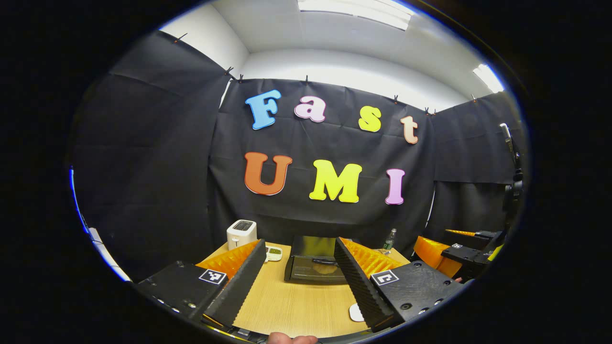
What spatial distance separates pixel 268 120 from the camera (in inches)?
38.17

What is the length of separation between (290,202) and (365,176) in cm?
52.8

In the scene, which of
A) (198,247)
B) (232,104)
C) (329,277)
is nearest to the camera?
(329,277)

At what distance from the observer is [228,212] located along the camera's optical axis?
2.980ft

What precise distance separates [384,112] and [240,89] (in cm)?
117.1

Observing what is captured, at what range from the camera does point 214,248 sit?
0.860 metres

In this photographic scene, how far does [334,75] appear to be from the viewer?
1.036 meters

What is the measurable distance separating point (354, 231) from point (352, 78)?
1.408 m

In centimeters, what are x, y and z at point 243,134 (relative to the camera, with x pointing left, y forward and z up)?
(42.6, 95.5, 32.5)

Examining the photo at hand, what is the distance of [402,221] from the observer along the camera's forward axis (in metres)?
0.907

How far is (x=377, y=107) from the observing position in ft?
3.325

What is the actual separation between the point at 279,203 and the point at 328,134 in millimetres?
608

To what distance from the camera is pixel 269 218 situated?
0.918 m

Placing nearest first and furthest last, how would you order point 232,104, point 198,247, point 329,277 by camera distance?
point 329,277
point 198,247
point 232,104

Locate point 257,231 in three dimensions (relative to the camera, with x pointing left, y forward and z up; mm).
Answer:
(310, 902, -415)

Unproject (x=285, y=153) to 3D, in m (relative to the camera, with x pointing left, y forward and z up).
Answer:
(0.127, 0.970, 0.161)

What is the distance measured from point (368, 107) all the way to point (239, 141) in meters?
1.005

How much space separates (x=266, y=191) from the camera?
3.081 feet

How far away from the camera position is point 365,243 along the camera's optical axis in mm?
913

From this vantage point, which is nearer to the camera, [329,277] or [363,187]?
[329,277]

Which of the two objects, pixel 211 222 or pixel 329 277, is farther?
pixel 211 222

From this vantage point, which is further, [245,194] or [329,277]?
[245,194]

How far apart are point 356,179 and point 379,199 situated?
8.75 inches
